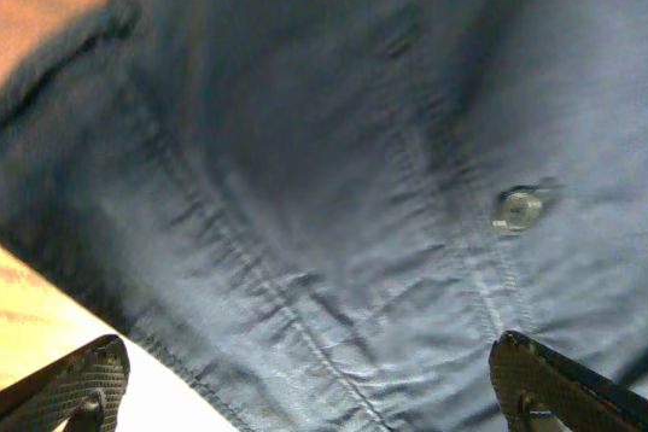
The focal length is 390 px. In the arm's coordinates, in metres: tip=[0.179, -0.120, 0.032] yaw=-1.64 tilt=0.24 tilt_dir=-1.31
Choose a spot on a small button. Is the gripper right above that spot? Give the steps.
Small button: pixel (520, 206)
Going straight down, the gripper lands at: (279, 267)
Offset right in the picture ≈ 0.091 m
Offset up in the picture ≈ 0.016 m
Picture right, in the arm's axes = (cos(yaw), sin(yaw)) = (cos(-1.64), sin(-1.64)) = (-0.069, -0.998)
Picture up, in the arm's axes = (-sin(yaw), cos(yaw)) = (0.998, -0.069)
Move = offset right × picture right + offset up × picture up = 0.091 × (-0.069, -0.998) + 0.016 × (0.998, -0.069) = (0.010, -0.092) m
Goal = tip + move = (0.179, -0.120) + (0.010, -0.092) = (0.189, -0.212) m
Distance to move = √(0.010² + (-0.092)²) = 0.093 m
Lined up (within 0.02 m)? 0.093 ≥ 0.02, so no
